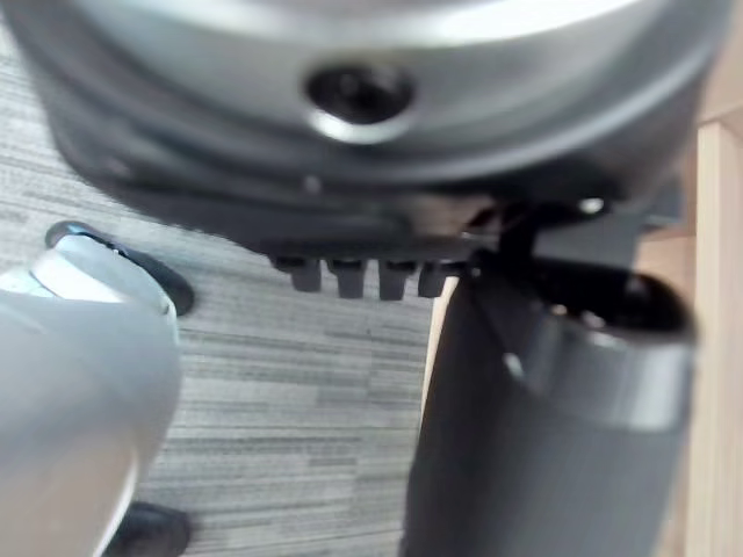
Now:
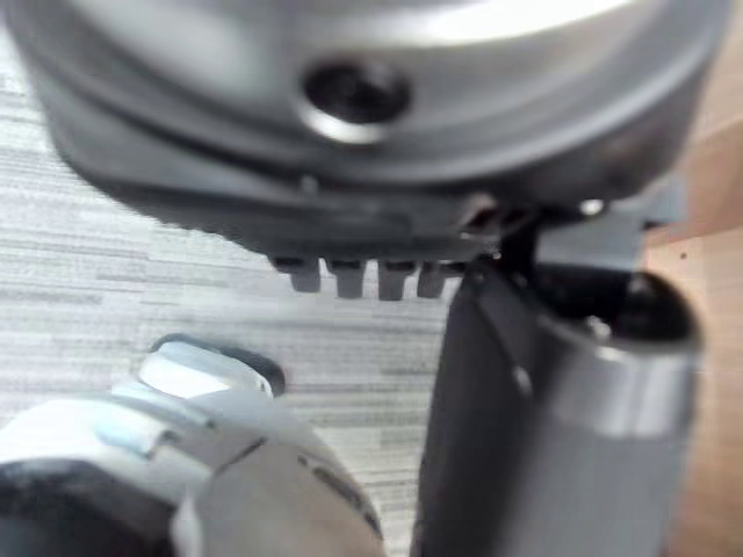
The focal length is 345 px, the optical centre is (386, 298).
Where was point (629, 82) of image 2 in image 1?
moved
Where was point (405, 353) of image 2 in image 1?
[355, 326]
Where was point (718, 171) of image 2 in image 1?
hidden
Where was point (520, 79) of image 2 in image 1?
moved
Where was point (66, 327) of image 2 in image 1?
out of view
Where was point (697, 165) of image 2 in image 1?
hidden
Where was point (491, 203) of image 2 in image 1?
on the gripper
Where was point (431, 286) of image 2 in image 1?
on the gripper
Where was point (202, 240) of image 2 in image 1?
hidden
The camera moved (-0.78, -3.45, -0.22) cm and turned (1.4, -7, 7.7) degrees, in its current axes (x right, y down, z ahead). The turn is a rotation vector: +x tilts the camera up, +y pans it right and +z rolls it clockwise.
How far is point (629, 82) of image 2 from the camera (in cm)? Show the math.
In image 1: it moved, so can't triangulate
Estimated depth ≈ 3.8 cm
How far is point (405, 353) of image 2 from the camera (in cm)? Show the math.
In image 1: (355, 326)
Lens distortion: small
Corrected for the turn = (355, 326) rotated by (-1.4, 7, -7.7) degrees = (402, 335)
Disparity in y = 335 - 353 = -18 px
Pixels from centre = 335 - 298 = 37 px
Depth = (focal length * move down - pixels from centre * move ahead) / disparity = (345 * (-3.45) - 37 * (-0.22)) / (-18) = (-1190.25 - (-8.14)) / (-18) = -1182.11 / (-18) = 65.7 cm
